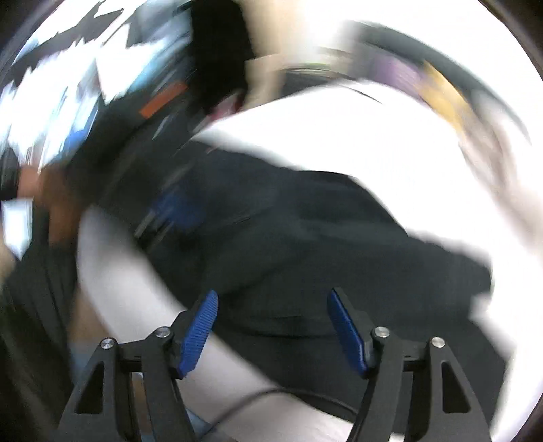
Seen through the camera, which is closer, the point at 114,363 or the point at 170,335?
the point at 114,363

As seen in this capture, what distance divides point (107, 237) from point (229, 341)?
0.154 metres

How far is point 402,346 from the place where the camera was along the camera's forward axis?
60 millimetres

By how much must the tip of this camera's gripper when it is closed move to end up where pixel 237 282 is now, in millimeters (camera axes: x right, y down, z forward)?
(-27, 0, 26)

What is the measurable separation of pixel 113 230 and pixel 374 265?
256 millimetres

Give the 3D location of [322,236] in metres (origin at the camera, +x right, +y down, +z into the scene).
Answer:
(0.048, 0.001, 0.189)

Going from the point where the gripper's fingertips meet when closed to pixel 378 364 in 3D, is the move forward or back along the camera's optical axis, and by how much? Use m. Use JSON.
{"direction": "back", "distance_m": 0.075}

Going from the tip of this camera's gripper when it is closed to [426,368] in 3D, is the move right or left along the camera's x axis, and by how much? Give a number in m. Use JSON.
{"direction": "right", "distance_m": 0.058}

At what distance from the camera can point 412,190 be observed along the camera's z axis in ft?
1.009

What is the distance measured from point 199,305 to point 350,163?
31.3 centimetres

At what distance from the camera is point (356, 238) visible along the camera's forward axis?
19.0cm

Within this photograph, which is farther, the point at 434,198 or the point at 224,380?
the point at 434,198

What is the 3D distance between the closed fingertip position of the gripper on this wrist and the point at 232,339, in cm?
4.5

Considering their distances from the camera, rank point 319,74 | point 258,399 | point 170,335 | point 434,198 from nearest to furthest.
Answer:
1. point 170,335
2. point 258,399
3. point 434,198
4. point 319,74

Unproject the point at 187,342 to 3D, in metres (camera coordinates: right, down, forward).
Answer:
(-0.032, 0.041, 0.068)

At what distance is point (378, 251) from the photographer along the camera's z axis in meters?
0.182

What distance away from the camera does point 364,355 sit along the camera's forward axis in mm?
61

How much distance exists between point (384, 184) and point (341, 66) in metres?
1.814

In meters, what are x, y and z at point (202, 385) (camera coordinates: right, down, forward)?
(-0.046, 0.100, 0.106)

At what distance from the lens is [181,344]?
0.213 ft

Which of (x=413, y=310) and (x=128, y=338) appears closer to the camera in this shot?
(x=128, y=338)

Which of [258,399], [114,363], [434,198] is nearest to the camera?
[114,363]

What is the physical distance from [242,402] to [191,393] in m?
0.035

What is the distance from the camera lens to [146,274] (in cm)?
14.8

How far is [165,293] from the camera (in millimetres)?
143

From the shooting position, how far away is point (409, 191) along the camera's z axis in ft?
0.991

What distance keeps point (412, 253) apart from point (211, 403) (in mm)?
234
